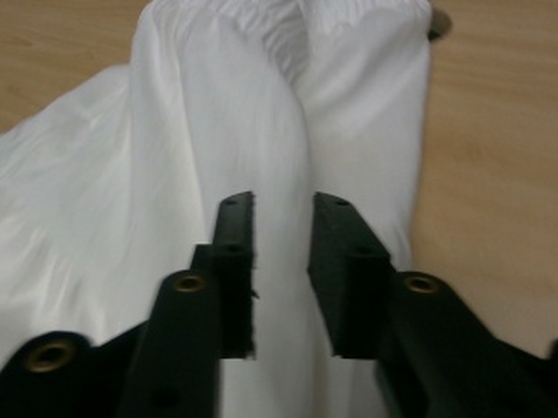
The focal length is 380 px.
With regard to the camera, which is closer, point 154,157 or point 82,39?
point 154,157

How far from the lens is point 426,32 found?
267 millimetres

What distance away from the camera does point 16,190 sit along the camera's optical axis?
0.216 m

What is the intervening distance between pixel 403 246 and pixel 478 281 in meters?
0.033

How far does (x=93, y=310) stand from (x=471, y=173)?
0.197 metres

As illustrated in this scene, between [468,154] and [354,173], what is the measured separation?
0.194 ft

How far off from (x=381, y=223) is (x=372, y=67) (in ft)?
0.381

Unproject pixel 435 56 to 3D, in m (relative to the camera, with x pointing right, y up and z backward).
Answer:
(0.100, 0.099, -0.253)

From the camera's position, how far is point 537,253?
0.567ft

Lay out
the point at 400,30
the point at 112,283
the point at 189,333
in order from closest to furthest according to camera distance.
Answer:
1. the point at 189,333
2. the point at 112,283
3. the point at 400,30

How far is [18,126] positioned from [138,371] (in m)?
0.283

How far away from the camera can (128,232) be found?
7.53 inches

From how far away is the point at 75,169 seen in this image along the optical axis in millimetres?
223

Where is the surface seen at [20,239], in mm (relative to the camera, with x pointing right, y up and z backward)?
(-140, -16, -192)

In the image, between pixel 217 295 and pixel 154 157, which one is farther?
pixel 154 157

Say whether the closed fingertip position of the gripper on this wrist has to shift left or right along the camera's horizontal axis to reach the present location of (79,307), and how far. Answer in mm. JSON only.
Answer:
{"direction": "left", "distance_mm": 92}

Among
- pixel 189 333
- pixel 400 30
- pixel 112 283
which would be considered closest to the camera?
pixel 189 333

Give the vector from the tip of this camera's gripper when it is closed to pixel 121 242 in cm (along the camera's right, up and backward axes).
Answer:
(-8.0, -1.1, -7.6)

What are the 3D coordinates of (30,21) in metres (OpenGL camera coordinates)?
(-0.253, 0.192, -0.363)

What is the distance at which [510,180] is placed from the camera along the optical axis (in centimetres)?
19.5

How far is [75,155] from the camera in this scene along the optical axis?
230mm

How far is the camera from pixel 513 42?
252mm

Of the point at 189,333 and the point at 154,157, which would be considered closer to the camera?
the point at 189,333

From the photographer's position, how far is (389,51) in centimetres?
25.4

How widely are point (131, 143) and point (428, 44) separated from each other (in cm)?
20.4

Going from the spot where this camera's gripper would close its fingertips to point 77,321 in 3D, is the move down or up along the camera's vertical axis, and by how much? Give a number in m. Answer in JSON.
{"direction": "down", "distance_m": 0.045}

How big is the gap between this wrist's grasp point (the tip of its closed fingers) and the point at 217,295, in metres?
0.046
